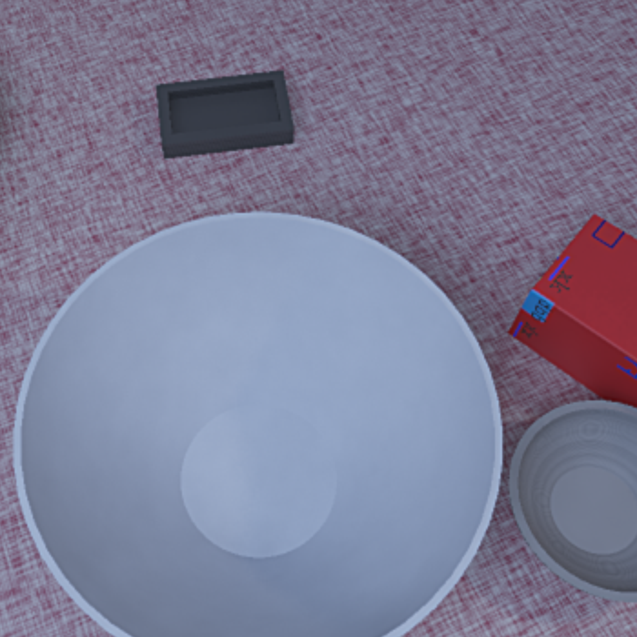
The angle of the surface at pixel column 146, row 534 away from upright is 37 deg.
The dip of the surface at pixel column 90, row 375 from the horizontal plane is 58 deg.
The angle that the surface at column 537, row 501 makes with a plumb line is 51 deg.
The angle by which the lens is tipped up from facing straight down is 26 deg.
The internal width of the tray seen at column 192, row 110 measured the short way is 3.5 cm.
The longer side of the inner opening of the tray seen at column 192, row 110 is 7.1 cm.
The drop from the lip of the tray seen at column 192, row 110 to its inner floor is 0.8 cm.
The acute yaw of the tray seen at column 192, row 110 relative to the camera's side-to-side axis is 9 deg.
